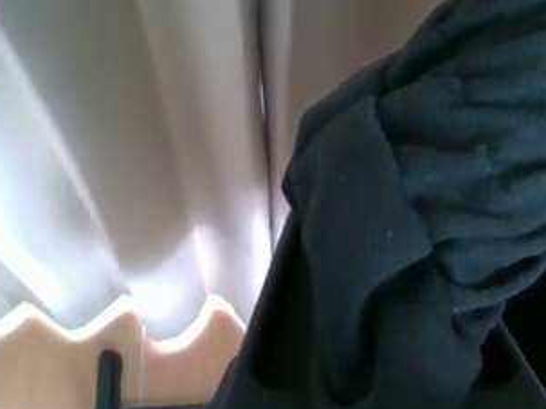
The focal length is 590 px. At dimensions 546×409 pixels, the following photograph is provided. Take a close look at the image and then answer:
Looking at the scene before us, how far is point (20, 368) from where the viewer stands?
1.226m

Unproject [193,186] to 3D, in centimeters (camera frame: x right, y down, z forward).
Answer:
(-10.6, -2.4, 81.7)

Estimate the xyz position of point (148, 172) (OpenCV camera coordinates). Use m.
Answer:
(-0.157, -0.041, 0.770)

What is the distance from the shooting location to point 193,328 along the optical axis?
1260 millimetres

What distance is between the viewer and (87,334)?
4.120ft

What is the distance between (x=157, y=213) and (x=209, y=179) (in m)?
0.115

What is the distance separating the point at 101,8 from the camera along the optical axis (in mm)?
521

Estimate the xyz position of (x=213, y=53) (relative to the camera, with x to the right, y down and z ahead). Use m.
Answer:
(-0.055, -0.145, 0.578)

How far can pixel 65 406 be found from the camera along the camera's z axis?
3.879 feet

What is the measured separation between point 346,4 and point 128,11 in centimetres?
19.2

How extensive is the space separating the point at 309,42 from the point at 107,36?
185 millimetres

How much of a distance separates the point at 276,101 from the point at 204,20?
0.135 m

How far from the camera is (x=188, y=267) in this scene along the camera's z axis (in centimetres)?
105.6

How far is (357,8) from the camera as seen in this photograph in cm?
54.3

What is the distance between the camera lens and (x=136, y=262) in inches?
36.99

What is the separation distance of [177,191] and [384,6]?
404 mm

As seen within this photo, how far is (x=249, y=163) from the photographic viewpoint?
2.466ft
